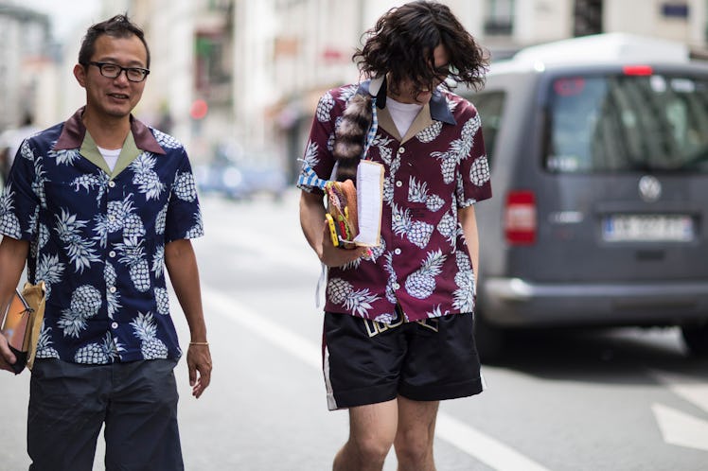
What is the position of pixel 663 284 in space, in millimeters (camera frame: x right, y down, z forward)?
(1857, 293, 12140)

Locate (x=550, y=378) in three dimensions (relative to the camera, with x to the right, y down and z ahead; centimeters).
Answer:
(120, 88, 1236)

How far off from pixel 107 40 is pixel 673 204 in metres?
7.12

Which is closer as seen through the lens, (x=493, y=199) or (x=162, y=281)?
(x=162, y=281)

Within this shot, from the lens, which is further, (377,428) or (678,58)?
(678,58)

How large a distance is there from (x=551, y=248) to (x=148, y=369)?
6585mm

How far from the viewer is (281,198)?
58631mm

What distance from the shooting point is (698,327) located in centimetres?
1371

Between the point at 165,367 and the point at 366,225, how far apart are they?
68 centimetres

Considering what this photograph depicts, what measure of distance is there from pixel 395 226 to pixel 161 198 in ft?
2.50

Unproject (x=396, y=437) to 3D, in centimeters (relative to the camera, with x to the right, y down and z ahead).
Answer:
(13, 61, 611)

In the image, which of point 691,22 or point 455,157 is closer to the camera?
point 455,157

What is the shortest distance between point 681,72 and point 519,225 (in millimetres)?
1452

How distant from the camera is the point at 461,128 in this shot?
19.9 feet

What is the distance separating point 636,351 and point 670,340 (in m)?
1.12

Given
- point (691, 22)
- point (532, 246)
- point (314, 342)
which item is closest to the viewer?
point (532, 246)

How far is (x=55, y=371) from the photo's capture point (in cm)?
538

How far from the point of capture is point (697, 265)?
482 inches

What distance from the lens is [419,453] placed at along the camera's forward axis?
19.7 ft

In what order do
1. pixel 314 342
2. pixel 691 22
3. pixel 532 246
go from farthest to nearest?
1. pixel 691 22
2. pixel 314 342
3. pixel 532 246

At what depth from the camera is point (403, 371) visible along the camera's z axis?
19.7ft

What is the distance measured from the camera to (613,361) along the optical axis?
1350 cm

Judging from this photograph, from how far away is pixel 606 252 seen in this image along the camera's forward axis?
1193cm
